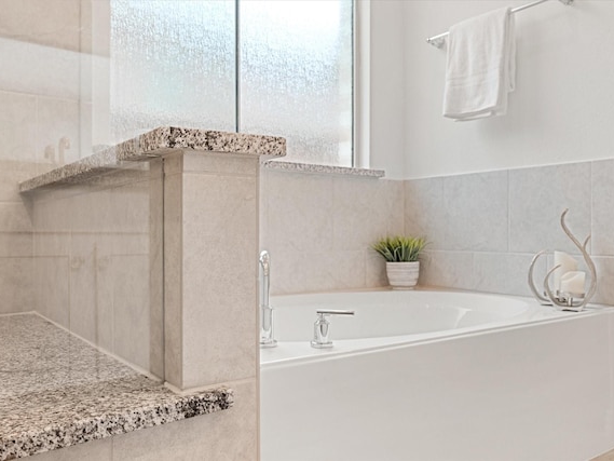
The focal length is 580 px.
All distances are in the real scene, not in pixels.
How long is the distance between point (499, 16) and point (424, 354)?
1.62 metres

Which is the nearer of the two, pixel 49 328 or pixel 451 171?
pixel 49 328

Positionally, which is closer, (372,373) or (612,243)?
(372,373)

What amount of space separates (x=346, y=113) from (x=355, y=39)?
15.1 inches

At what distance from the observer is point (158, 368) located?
0.95 m

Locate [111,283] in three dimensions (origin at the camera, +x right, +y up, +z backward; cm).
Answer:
(-36, -10, -107)

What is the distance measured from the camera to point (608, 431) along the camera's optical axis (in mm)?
2086

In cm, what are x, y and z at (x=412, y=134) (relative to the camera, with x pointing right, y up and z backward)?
(55, 50, -299)

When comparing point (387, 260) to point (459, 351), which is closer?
point (459, 351)

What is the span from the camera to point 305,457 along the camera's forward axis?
1.28 m

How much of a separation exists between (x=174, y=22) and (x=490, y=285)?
1.73m

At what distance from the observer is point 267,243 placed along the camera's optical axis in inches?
98.8

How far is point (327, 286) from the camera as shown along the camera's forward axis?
270 centimetres

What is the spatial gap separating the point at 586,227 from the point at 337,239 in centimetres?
107

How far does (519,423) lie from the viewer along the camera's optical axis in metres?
1.75

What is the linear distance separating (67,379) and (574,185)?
2.03 metres

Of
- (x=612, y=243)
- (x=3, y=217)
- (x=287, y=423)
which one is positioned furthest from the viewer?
(x=612, y=243)

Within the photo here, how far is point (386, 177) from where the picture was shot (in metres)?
2.96

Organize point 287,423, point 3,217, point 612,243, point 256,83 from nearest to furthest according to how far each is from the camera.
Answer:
point 287,423 < point 3,217 < point 612,243 < point 256,83

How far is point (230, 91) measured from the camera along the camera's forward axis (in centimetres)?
209

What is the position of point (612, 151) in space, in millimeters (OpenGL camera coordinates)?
(1161, 299, -2195)

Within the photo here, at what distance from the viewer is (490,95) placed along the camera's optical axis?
2.42 meters

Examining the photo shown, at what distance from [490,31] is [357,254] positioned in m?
1.15
